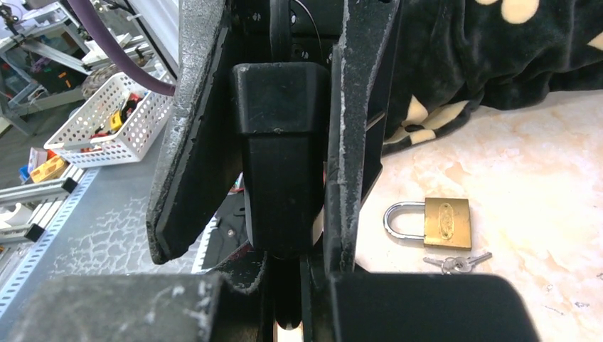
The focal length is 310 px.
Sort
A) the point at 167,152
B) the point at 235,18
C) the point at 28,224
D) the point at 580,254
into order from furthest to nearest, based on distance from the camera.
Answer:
1. the point at 28,224
2. the point at 580,254
3. the point at 235,18
4. the point at 167,152

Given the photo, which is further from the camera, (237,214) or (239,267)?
(237,214)

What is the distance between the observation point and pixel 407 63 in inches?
16.65

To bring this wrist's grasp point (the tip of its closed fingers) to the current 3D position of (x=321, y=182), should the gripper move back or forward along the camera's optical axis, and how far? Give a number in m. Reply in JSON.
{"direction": "back", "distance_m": 0.066}

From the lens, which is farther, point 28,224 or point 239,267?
point 28,224

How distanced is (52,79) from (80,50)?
0.348 metres

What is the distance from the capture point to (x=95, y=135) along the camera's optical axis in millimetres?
739

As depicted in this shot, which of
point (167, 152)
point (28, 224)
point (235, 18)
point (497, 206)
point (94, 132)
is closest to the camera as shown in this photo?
point (167, 152)

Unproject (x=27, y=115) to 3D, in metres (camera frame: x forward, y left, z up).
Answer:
(3.079, 2.780, 0.581)

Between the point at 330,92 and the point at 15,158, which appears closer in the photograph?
the point at 330,92

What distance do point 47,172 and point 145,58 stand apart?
1.297 metres

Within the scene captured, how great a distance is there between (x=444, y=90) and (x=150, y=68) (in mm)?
722

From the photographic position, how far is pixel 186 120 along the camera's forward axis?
67mm

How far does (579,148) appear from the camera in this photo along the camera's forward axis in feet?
1.269

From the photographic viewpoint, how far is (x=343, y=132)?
0.217 ft

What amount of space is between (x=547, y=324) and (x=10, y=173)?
3.304 metres

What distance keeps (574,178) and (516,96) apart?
147 mm

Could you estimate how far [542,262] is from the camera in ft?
1.042

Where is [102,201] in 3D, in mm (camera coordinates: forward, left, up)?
(615, 403, -56)

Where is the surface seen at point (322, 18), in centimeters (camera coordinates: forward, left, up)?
(11.0, -0.7, 5.5)

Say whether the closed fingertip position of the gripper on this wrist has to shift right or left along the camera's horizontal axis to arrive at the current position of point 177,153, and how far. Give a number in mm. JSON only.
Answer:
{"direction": "left", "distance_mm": 22}

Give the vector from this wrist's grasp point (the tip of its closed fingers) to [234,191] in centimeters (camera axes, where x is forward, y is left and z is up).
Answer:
(37.0, 11.0, -1.0)

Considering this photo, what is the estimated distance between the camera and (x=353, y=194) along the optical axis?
6.1 cm

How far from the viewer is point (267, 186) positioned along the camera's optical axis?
3.20 inches

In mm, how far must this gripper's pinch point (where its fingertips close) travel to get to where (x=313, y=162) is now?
74

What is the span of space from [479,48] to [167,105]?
66.3 cm

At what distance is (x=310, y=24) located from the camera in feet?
0.365
